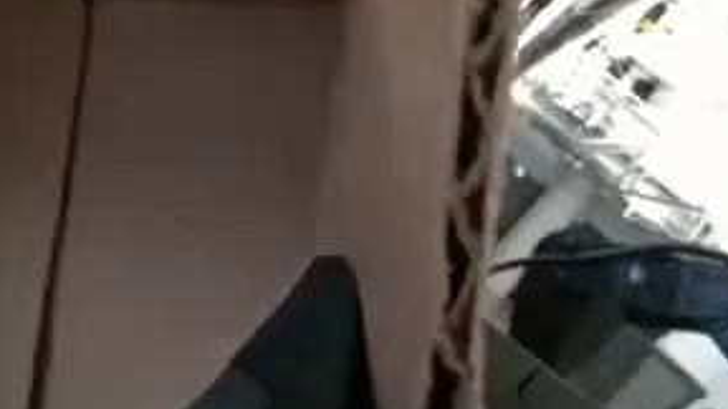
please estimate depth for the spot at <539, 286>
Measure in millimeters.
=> 592mm
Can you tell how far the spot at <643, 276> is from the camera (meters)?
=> 0.561m
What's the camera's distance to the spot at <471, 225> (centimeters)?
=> 6.3cm
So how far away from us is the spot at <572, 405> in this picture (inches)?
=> 2.7in
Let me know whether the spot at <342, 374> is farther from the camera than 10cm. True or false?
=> False
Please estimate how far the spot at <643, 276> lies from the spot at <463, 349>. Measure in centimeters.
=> 52.8cm
